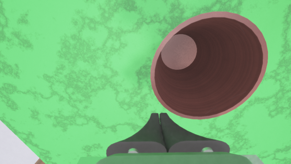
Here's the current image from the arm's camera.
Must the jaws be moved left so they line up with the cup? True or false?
False.
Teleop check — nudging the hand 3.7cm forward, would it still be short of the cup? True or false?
True.
